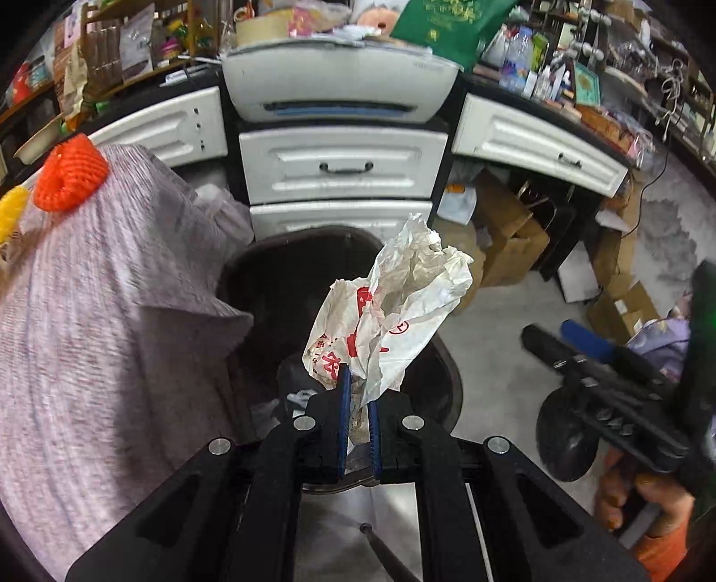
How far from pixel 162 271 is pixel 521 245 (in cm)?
101.9

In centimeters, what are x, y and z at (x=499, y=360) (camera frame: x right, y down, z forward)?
(48.6, 20.7, 85.1)

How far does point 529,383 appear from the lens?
803 millimetres

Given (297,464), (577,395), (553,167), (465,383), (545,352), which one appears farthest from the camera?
(465,383)

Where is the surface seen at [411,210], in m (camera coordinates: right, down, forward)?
(0.126, -0.217, 0.629)

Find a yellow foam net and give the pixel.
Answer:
(11, 211)

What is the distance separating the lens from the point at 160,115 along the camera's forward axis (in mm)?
316

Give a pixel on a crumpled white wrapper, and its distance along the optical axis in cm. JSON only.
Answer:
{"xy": [394, 309], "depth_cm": 11.6}

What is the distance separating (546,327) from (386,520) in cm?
94.1

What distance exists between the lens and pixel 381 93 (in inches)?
14.69

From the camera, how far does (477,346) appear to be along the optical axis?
88.0cm

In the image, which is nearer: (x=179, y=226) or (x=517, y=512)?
(x=517, y=512)

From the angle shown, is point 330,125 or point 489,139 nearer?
point 330,125

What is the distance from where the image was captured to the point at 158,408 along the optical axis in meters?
0.078

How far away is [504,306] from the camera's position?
3.261 ft

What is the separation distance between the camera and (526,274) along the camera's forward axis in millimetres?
1115

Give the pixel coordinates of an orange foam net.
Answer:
[70,173]

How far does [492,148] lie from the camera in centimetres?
51.4

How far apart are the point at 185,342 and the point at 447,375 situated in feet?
0.736

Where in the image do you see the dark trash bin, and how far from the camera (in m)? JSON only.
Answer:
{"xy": [287, 287], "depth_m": 0.398}

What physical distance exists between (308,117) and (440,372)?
475mm
